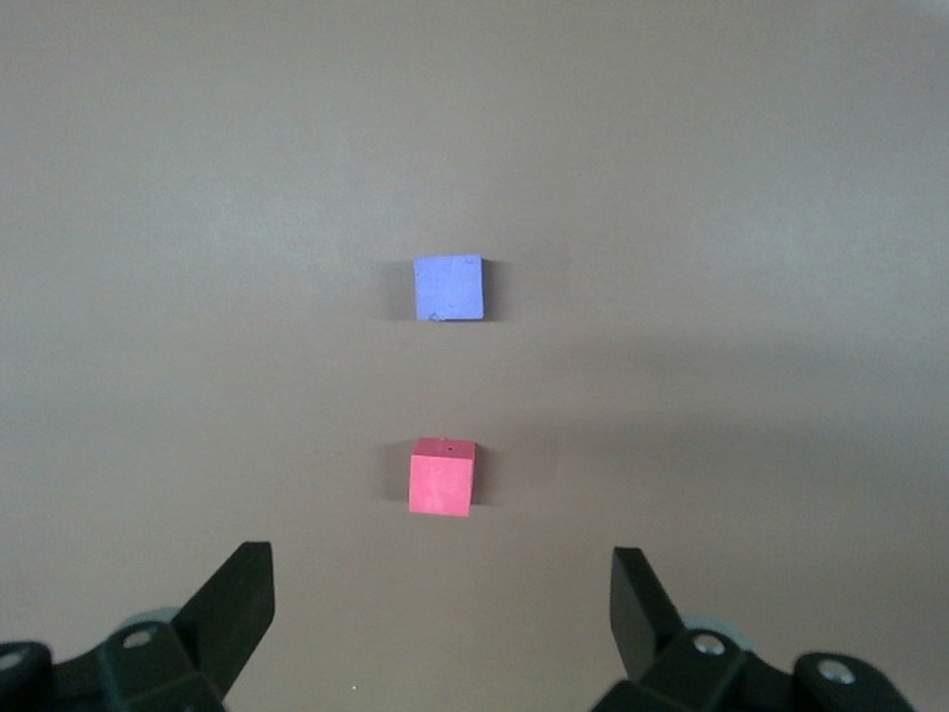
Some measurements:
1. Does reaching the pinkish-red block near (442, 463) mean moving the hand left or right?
left
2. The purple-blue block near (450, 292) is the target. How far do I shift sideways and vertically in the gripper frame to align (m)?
left 0.017, up 0.094
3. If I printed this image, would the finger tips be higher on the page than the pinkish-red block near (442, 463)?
no
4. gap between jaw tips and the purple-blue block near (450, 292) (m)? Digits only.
0.389
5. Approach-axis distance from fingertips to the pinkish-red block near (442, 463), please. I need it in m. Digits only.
0.386
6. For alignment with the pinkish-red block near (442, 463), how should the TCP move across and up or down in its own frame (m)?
left 0.026, down 0.069
